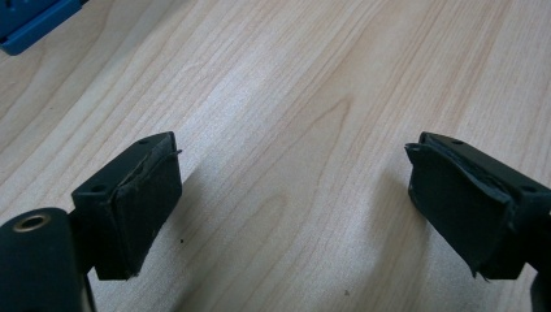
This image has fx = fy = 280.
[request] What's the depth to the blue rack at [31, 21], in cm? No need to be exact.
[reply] 13
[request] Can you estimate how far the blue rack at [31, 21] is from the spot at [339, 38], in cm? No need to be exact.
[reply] 14
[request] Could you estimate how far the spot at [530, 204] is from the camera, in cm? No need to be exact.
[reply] 5
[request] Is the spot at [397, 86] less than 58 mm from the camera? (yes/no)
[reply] No.
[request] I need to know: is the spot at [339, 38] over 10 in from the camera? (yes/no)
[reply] No.
